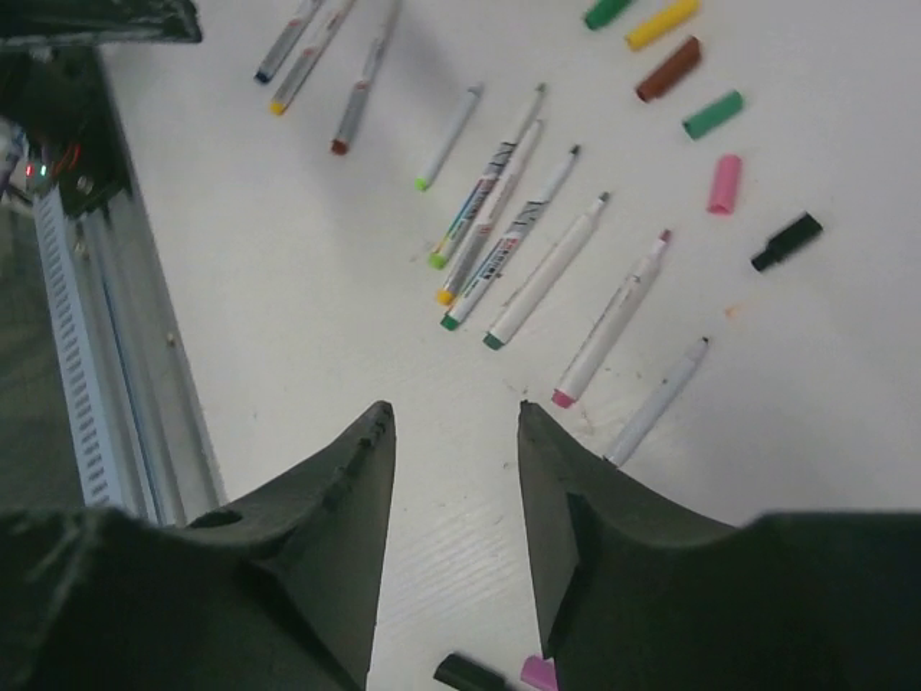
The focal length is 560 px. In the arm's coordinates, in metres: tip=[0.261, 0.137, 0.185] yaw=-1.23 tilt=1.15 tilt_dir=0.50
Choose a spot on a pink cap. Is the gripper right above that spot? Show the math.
Pink cap: at (727, 176)
Where the gripper would land: (567, 452)
Offset right in the image ≈ 0.093 m
Offset up in the image ≈ 0.143 m
Image right, in the arm's axes = (cos(yaw), sin(yaw)) = (cos(-1.23), sin(-1.23)) = (0.334, -0.942)
Image up, in the arm's axes = (-sin(yaw), cos(yaw)) = (0.942, 0.334)
Move = offset right × image right + offset up × image up = 0.093 × (0.334, -0.942) + 0.143 × (0.942, 0.334) = (0.166, -0.040) m
Goal = tip + move = (0.261, 0.137) + (0.166, -0.040) = (0.427, 0.097) m
Length of the move = √(0.166² + (-0.040)²) = 0.171 m
Lined up (within 0.02 m)? 0.171 ≥ 0.02, so no
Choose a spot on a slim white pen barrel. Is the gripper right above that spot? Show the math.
Slim white pen barrel: at (561, 255)
Where the gripper would land: (567, 452)
Offset right in the image ≈ 0.003 m
Offset up in the image ≈ 0.110 m
Image right, in the arm's axes = (cos(yaw), sin(yaw)) = (cos(-1.23), sin(-1.23)) = (0.334, -0.942)
Image up, in the arm's axes = (-sin(yaw), cos(yaw)) = (0.942, 0.334)
Move = offset right × image right + offset up × image up = 0.003 × (0.334, -0.942) + 0.110 × (0.942, 0.334) = (0.105, 0.034) m
Goal = tip + move = (0.261, 0.137) + (0.105, 0.034) = (0.366, 0.171) m
Length of the move = √(0.105² + 0.034²) = 0.110 m
Lined up (within 0.02 m)? 0.110 ≥ 0.02, so no
